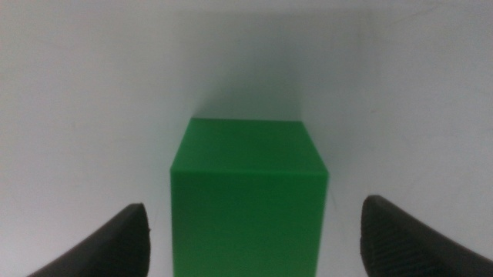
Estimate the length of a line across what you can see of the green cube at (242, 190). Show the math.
Real size ~ 5.3 cm
Endpoints: (171, 190), (326, 190)
Size in the image = 326 - 171 = 155 px
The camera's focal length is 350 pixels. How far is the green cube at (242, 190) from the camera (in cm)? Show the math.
Distance from the camera = focal length * real size / size in the image = 350 * 5.3 / 155 = 12.0 cm
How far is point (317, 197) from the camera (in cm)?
12.0
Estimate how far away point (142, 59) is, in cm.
14.4
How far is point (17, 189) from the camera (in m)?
0.161
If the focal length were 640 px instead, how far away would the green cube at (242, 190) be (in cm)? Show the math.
Distance from the camera = focal length * real size / size in the image = 640 * 5.3 / 155 = 21.9 cm
